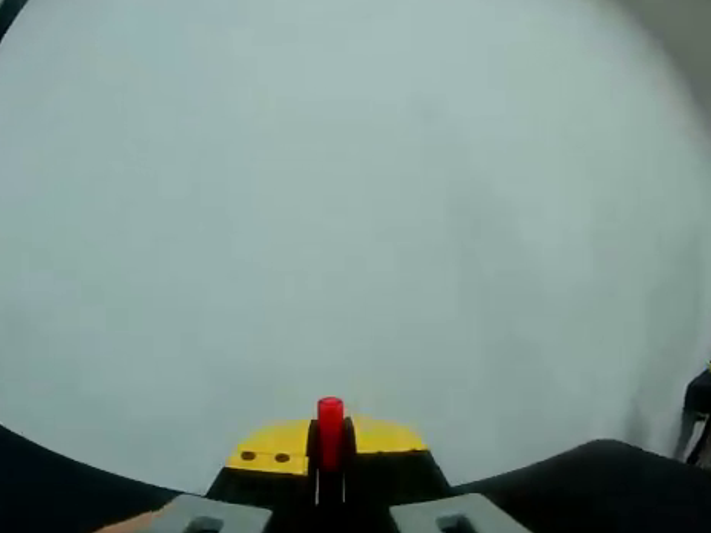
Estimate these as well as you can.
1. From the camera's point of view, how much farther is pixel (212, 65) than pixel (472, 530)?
25.4 cm.
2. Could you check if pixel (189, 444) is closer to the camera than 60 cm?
Yes.
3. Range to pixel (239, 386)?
29.3 cm.
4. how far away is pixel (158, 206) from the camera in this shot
28.0 cm.
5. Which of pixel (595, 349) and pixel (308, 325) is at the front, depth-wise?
Pixel (308, 325).
